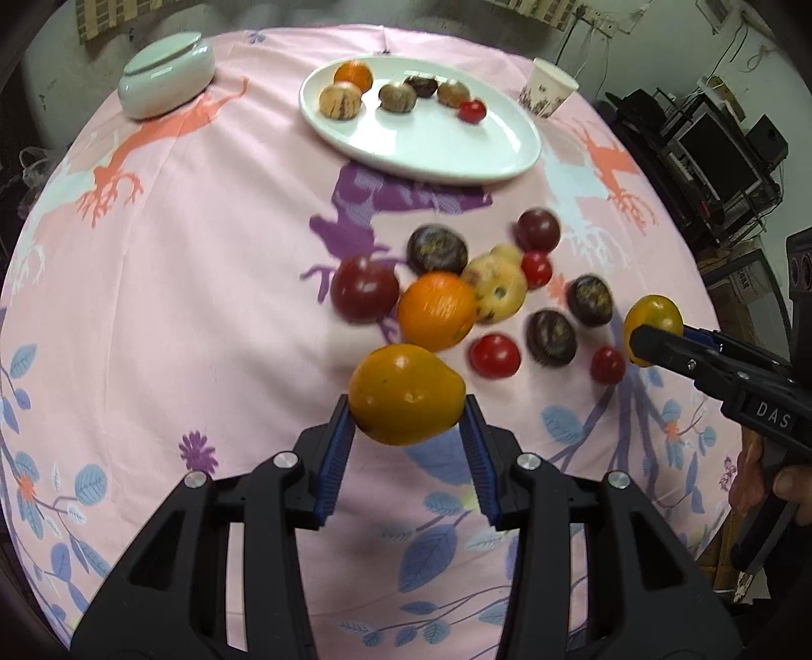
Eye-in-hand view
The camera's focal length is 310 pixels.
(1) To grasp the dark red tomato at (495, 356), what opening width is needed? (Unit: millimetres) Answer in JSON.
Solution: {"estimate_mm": 33}
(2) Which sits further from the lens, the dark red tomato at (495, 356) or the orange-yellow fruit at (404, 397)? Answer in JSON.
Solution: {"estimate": "dark red tomato"}
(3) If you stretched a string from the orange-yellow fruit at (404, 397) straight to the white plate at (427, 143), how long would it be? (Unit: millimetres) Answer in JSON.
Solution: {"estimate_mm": 263}
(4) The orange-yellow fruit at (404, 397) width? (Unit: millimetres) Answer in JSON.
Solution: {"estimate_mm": 38}
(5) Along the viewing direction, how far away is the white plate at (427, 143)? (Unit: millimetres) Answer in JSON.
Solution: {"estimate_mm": 269}
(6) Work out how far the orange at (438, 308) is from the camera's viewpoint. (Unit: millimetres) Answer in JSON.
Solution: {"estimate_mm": 170}
